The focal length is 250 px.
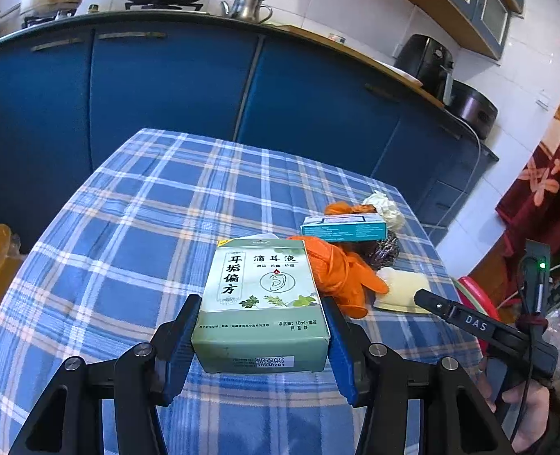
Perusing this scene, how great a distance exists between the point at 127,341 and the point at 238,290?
4.36 inches

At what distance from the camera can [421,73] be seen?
2.467 ft

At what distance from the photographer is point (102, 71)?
376 mm

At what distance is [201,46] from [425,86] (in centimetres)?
85.7

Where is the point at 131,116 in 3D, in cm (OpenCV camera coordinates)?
(-34.2, -26.5, 47.5)

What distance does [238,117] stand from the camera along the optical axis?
1.862ft

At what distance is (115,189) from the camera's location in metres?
0.259

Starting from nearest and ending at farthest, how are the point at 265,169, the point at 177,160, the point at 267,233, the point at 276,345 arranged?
the point at 276,345
the point at 267,233
the point at 177,160
the point at 265,169

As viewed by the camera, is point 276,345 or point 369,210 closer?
point 276,345

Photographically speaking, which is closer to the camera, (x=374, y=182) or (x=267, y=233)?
(x=267, y=233)

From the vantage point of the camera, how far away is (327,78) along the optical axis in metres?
0.548

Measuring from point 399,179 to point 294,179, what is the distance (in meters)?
0.630

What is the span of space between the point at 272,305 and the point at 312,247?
0.395ft

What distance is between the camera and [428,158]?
820mm

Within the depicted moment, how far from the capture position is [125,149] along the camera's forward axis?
33.2 cm

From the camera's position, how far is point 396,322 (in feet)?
0.795

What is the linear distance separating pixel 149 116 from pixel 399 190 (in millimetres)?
872

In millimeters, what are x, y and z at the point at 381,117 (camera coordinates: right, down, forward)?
(306, -327, 661)

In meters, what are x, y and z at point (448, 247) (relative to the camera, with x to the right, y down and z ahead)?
(0.976, 0.106, 1.224)

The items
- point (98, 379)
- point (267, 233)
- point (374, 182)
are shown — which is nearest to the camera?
point (98, 379)

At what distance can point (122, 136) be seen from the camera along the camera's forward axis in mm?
499

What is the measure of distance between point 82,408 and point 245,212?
0.889ft

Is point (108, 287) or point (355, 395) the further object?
point (108, 287)
